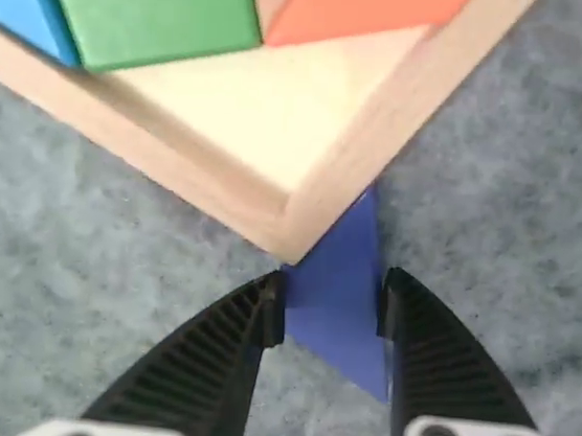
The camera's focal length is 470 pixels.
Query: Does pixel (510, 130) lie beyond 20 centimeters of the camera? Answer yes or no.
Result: no
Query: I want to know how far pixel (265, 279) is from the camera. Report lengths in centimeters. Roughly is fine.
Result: approx. 12 centimeters
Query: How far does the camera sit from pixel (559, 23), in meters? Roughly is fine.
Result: approx. 0.09 meters
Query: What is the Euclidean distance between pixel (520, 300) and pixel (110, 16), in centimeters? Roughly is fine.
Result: approx. 12 centimeters
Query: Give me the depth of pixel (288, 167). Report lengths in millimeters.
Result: approx. 109 millimeters
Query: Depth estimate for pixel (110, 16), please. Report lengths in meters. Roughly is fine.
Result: approx. 0.09 meters
